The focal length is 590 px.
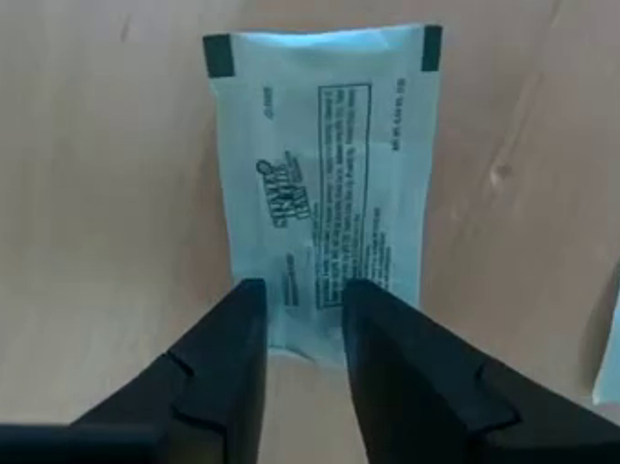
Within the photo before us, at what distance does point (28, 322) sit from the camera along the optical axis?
10.5 cm

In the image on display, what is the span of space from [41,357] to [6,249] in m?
0.02

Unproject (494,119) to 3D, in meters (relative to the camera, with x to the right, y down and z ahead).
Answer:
(0.029, -0.018, 0.099)

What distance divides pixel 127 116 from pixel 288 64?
0.03m

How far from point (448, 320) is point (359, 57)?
0.05 m

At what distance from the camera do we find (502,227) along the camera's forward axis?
0.344ft

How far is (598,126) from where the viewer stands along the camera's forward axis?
0.10 meters

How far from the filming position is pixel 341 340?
105 mm

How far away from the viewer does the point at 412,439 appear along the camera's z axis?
2.97 inches

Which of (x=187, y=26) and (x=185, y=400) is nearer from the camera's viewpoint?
(x=185, y=400)

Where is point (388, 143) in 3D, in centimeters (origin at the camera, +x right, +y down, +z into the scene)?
(1.2, -1.4, 9.3)

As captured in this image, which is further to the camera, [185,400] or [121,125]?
[121,125]

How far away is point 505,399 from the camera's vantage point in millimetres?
67

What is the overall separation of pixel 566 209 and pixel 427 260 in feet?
0.08

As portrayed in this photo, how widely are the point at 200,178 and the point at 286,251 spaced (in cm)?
1.9

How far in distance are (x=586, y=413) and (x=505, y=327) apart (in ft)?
0.15

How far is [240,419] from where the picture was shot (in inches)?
2.68

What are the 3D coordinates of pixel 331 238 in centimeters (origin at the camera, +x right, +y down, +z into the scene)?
(0.3, 0.1, 9.7)

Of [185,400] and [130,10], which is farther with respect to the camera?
[130,10]

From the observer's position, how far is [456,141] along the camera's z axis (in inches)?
3.94

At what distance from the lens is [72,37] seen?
9.1cm
